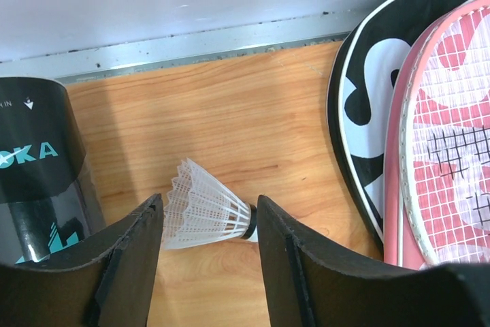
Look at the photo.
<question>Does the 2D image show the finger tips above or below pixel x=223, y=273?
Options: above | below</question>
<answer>above</answer>
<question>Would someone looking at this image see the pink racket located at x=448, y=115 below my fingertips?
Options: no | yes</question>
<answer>no</answer>
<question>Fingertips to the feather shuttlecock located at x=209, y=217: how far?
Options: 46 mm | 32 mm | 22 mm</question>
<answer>32 mm</answer>
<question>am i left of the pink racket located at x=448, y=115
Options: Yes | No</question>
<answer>Yes</answer>
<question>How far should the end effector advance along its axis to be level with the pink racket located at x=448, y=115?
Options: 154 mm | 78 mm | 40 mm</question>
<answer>78 mm</answer>
